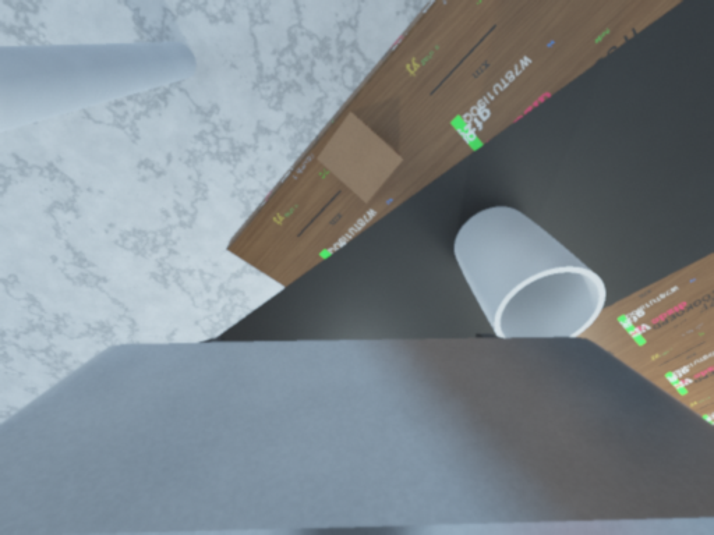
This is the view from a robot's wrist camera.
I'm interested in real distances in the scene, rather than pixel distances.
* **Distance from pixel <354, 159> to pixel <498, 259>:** 6.1 inches
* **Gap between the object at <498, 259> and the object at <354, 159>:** 4.2 inches
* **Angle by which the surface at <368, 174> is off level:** 22 degrees
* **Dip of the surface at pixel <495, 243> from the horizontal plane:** 89 degrees
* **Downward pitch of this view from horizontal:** 56 degrees
